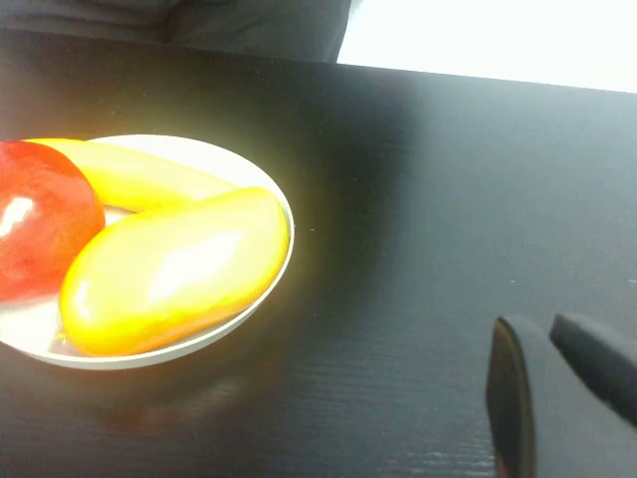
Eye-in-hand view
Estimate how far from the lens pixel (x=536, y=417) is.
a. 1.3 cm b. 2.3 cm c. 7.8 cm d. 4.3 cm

c.

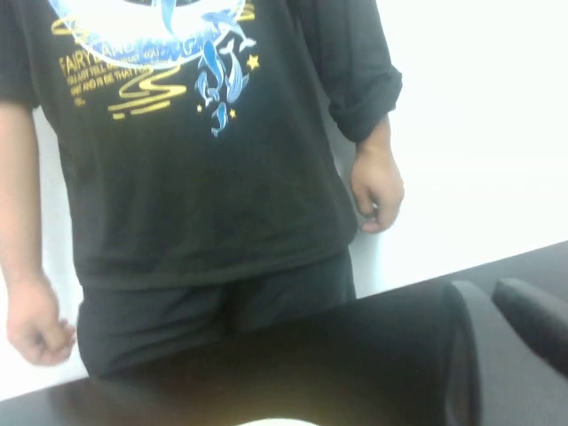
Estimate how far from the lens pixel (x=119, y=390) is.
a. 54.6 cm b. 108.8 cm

a.

